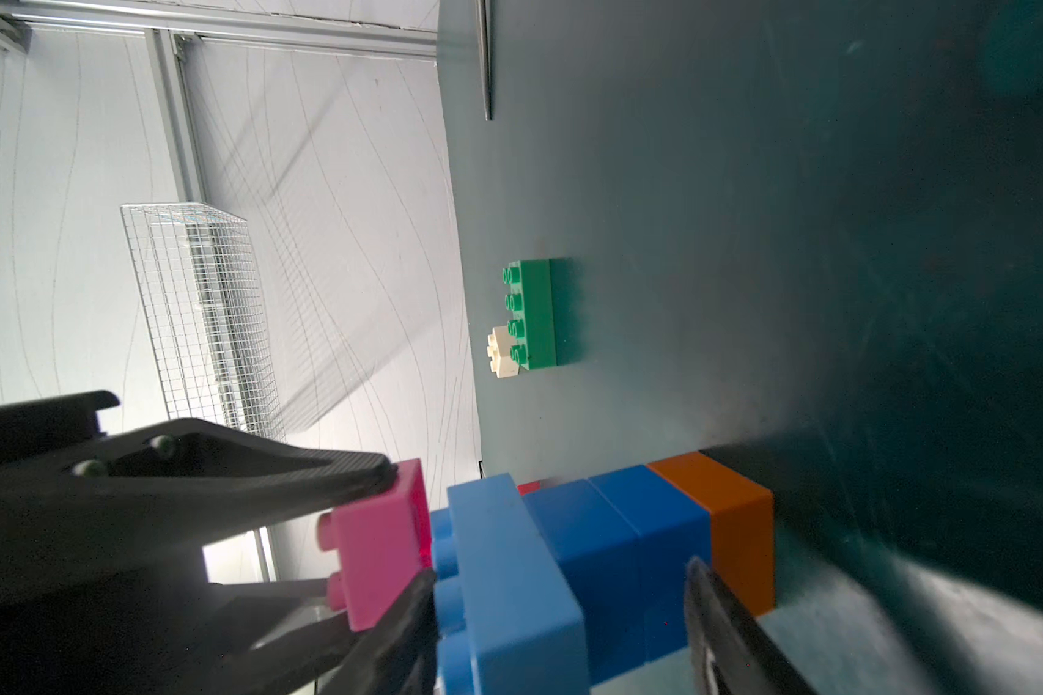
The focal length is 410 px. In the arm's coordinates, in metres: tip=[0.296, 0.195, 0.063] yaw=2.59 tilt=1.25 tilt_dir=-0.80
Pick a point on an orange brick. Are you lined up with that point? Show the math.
Orange brick: pixel (732, 527)
Spot straight below the gripper: (751, 542)
Error right in the picture ~ 0.007 m (measured in the arm's xy plane; from this camera angle, the point appears left of the landing spot)
Error up in the picture ~ 0.012 m
Picture right, in the arm's axes = (cos(yaw), sin(yaw)) = (cos(2.59), sin(2.59)) = (-0.852, 0.524)
Picture up, in the arm's axes = (-sin(yaw), cos(yaw)) = (-0.524, -0.852)
Move = error right * picture right + error up * picture up = 0.007 * (-0.852, 0.524) + 0.012 * (-0.524, -0.852) = (-0.012, -0.007) m
Goal = tip + move = (0.296, 0.195) + (-0.012, -0.007) = (0.284, 0.188) m
Distance to move = sqrt((-0.012)**2 + (-0.007)**2) = 0.014 m
Lined up (within 0.02 m)? 0.014 < 0.02, so yes
